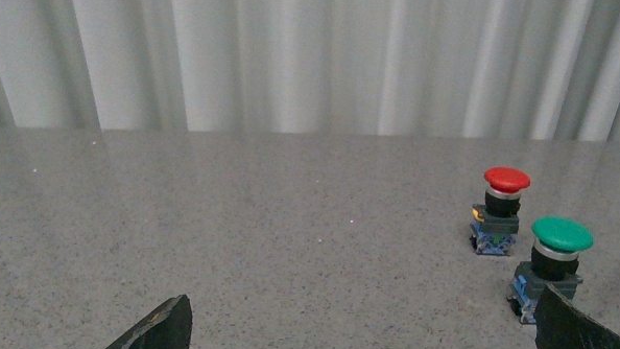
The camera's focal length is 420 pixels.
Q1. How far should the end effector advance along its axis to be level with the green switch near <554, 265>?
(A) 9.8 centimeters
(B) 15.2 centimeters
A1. B

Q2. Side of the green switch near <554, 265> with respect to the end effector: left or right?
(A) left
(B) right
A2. B

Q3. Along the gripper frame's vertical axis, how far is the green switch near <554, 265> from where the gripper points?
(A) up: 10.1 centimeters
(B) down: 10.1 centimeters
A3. B

